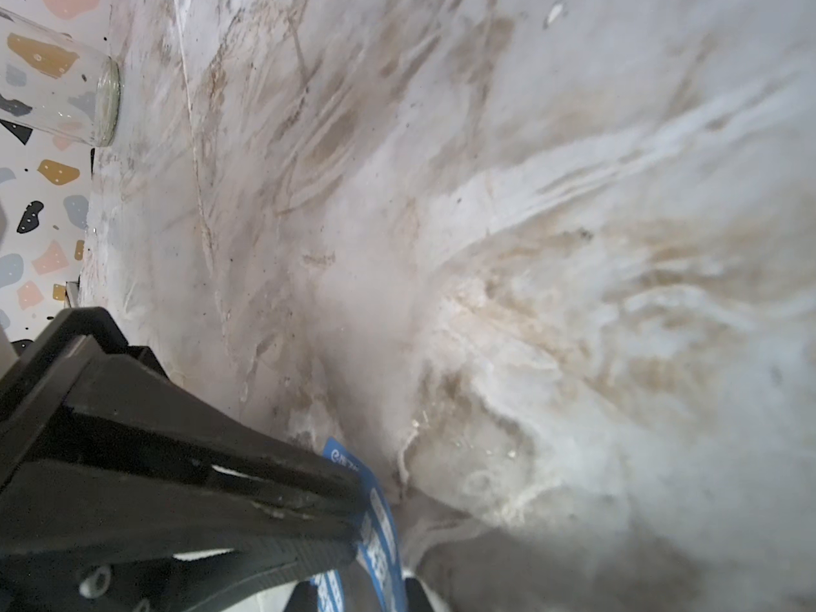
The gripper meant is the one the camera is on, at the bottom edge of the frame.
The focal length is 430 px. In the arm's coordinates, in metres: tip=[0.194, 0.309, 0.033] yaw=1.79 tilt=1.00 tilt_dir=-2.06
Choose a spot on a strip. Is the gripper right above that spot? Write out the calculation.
Strip: pixel (380, 547)
Spot straight below the gripper: (418, 582)
Error right in the image ~ -0.011 m
Error up in the image ~ 0.006 m
Image right, in the arm's axes = (cos(yaw), sin(yaw)) = (cos(1.79), sin(1.79)) = (-0.217, 0.976)
Image up, in the arm's axes = (-sin(yaw), cos(yaw)) = (-0.976, -0.217)
Move = error right * image right + error up * image up = -0.011 * (-0.217, 0.976) + 0.006 * (-0.976, -0.217) = (-0.003, -0.012) m
Goal = tip + move = (0.194, 0.309) + (-0.003, -0.012) = (0.191, 0.297) m
Length of the move = sqrt((-0.003)**2 + (-0.012)**2) = 0.012 m
Lined up (within 0.02 m)? 0.012 < 0.02, so yes
